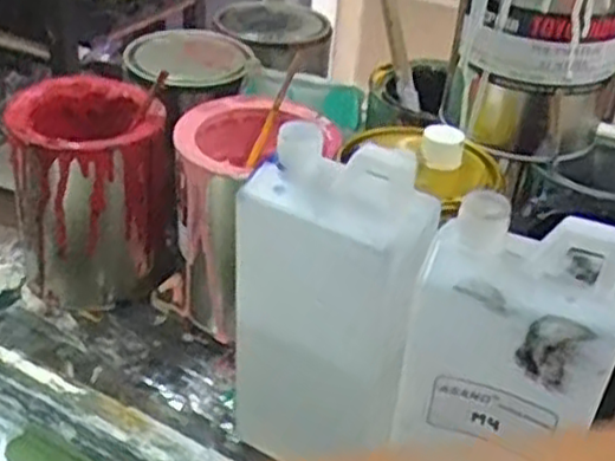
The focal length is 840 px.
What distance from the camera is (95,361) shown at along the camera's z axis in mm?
592

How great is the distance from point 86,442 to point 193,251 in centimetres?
14.5

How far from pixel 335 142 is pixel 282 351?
0.519 feet

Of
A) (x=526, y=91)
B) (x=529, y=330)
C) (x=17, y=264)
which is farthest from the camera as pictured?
(x=17, y=264)

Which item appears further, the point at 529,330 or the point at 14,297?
the point at 14,297

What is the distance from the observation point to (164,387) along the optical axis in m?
0.581

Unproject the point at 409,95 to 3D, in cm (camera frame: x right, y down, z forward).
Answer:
(8.1, -10.7, 66.6)

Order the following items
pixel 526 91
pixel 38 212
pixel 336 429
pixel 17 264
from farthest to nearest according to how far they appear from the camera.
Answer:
pixel 17 264, pixel 38 212, pixel 526 91, pixel 336 429

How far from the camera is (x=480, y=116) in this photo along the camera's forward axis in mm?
568

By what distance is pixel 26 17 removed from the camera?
1549 mm

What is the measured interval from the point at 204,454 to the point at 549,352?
20.5 centimetres

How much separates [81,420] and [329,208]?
0.659 ft

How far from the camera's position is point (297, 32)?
769 millimetres

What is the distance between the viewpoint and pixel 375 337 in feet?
1.412

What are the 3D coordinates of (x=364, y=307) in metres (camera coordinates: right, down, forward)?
(0.029, 0.039, 0.425)

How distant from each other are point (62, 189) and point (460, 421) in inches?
12.51

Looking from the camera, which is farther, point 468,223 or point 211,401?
point 211,401

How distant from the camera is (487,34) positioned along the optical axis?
0.518m

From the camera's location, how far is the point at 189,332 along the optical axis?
0.620 metres

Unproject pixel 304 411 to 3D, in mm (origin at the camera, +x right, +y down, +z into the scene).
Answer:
(-2, 104, 482)

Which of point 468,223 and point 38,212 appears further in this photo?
point 38,212

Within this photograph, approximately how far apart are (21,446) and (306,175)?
26.2 centimetres

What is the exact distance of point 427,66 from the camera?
654 mm
